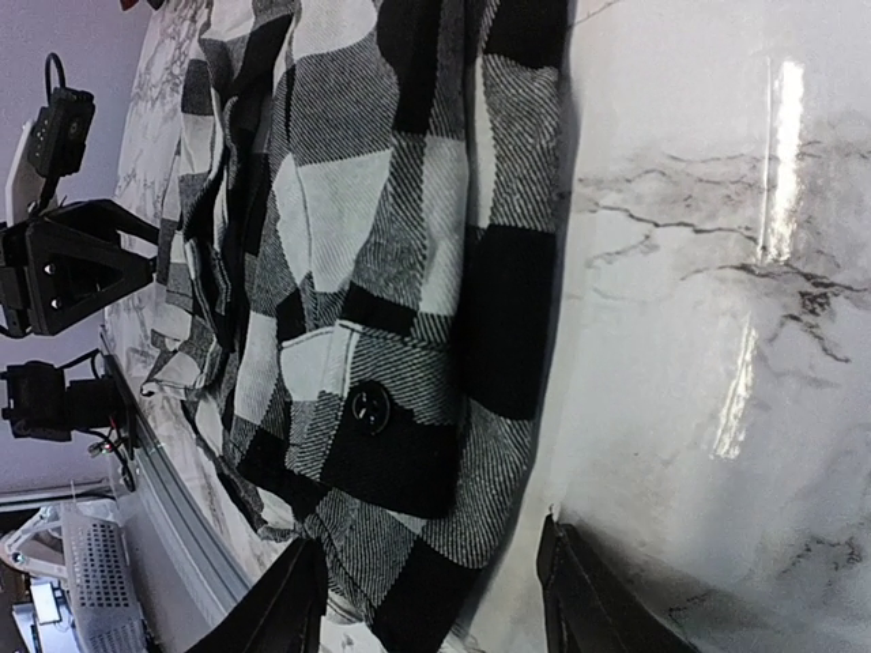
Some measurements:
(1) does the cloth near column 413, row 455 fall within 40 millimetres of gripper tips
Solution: Yep.
